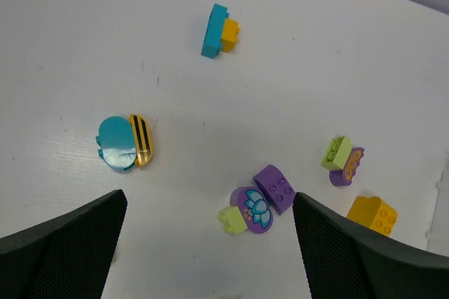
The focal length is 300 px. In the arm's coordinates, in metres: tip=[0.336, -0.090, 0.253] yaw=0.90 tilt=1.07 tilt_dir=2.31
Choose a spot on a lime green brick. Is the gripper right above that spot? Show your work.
Lime green brick: at (230, 215)
Where the gripper would land: (166, 203)
Offset right in the image ≈ 0.077 m
Offset up in the image ≈ -0.015 m
Image right, in the arm's axes = (cos(yaw), sin(yaw)) = (cos(0.90), sin(0.90)) = (0.622, 0.783)
Image up, in the arm's axes = (-sin(yaw), cos(yaw)) = (-0.783, 0.622)
Move = offset right * image right + offset up * image up = 0.077 * (0.622, 0.783) + (-0.015) * (-0.783, 0.622) = (0.060, 0.051) m
Goal = tip + move = (0.336, -0.090) + (0.060, 0.051) = (0.396, -0.039) m
Length of the move = sqrt(0.060^2 + 0.051^2) = 0.079 m
Lined up (within 0.02 m)? 0.079 >= 0.02, so no
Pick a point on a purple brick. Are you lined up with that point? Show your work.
Purple brick: at (340, 178)
Where the gripper would land: (166, 203)
Offset right in the image ≈ 0.244 m
Offset up in the image ≈ 0.039 m
Image right, in the arm's axes = (cos(yaw), sin(yaw)) = (cos(0.90), sin(0.90)) = (0.622, 0.783)
Image up, in the arm's axes = (-sin(yaw), cos(yaw)) = (-0.783, 0.622)
Move = offset right * image right + offset up * image up = 0.244 * (0.622, 0.783) + 0.039 * (-0.783, 0.622) = (0.121, 0.215) m
Goal = tip + move = (0.336, -0.090) + (0.121, 0.215) = (0.457, 0.125) m
Length of the move = sqrt(0.121^2 + 0.215^2) = 0.247 m
Lined up (within 0.02 m)? 0.247 >= 0.02, so no
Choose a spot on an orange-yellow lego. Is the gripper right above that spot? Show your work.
Orange-yellow lego: at (372, 213)
Where the gripper would land: (166, 203)
Offset right in the image ≈ 0.276 m
Offset up in the image ≈ -0.011 m
Image right, in the arm's axes = (cos(yaw), sin(yaw)) = (cos(0.90), sin(0.90)) = (0.622, 0.783)
Image up, in the arm's axes = (-sin(yaw), cos(yaw)) = (-0.783, 0.622)
Move = offset right * image right + offset up * image up = 0.276 * (0.622, 0.783) + (-0.011) * (-0.783, 0.622) = (0.180, 0.209) m
Goal = tip + move = (0.336, -0.090) + (0.180, 0.209) = (0.516, 0.119) m
Length of the move = sqrt(0.180^2 + 0.209^2) = 0.276 m
Lined up (within 0.02 m)? 0.276 >= 0.02, so no
